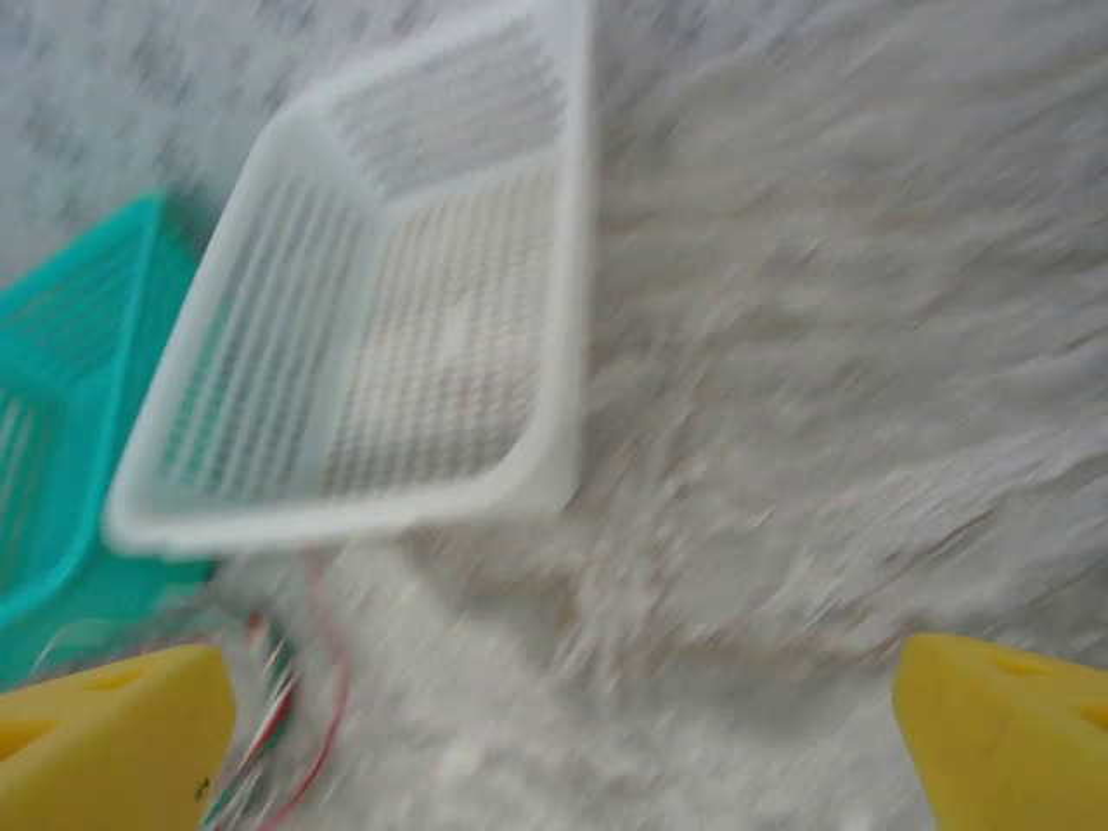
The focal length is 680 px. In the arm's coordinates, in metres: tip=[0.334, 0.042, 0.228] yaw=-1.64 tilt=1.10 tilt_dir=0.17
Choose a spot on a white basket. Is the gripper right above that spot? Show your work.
White basket: pixel (371, 373)
Going straight down, the gripper lands at: (804, 801)
Gap right in the picture ≈ -0.228 m
Gap up in the picture ≈ 0.268 m
Picture right, in the arm's axes = (cos(yaw), sin(yaw)) = (cos(-1.64), sin(-1.64)) = (-0.069, -0.998)
Picture up, in the arm's axes = (-sin(yaw), cos(yaw)) = (0.998, -0.069)
Move = gap right * picture right + gap up * picture up = -0.228 * (-0.069, -0.998) + 0.268 * (0.998, -0.069) = (0.283, 0.209) m
Target = tip + move = (0.334, 0.042) + (0.283, 0.209) = (0.617, 0.251) m
Distance to move = sqrt(0.283^2 + 0.209^2) = 0.352 m
Lined up (within 0.02 m)? 0.352 >= 0.02, so no
